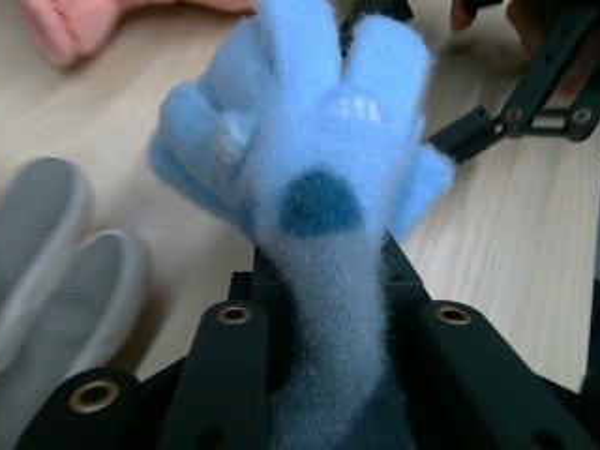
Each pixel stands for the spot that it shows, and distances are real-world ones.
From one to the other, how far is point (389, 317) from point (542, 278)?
0.475 feet

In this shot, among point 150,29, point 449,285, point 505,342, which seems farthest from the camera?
point 150,29

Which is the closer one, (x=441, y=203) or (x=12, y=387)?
(x=12, y=387)

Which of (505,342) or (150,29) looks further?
(150,29)

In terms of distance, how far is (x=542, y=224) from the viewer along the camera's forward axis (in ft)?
0.673

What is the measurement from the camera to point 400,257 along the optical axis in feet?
0.310

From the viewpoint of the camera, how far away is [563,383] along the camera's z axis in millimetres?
171

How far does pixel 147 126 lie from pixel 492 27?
0.226m

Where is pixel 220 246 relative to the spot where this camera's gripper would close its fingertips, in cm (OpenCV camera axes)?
(-3.8, 0.2, 5.0)

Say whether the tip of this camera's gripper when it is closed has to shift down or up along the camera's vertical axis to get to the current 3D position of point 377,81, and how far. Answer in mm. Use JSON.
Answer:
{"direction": "up", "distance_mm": 39}

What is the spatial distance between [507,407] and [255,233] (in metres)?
0.055

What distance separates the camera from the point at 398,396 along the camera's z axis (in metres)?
0.074

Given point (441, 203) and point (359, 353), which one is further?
point (441, 203)

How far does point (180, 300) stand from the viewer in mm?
151

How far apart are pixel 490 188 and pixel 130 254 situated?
172 millimetres

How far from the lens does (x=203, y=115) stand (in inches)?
3.98

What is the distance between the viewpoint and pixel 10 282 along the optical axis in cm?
11.6

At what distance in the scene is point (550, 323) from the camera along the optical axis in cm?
18.2

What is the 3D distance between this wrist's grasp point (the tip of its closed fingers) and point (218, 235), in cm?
6.5

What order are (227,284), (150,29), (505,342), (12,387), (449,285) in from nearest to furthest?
(505,342), (12,387), (227,284), (449,285), (150,29)

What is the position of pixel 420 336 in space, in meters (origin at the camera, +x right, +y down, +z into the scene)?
(0.021, 0.019, 0.072)

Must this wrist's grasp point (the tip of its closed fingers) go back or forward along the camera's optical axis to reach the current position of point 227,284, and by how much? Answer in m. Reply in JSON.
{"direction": "forward", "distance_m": 0.045}

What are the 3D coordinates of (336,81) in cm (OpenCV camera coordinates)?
(0.8, -3.1, 8.9)

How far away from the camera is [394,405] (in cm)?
7.3

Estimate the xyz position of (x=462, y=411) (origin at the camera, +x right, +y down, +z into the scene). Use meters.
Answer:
(0.022, 0.025, 0.055)

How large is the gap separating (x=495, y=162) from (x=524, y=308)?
0.077 m

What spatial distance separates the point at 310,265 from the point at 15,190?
105 mm
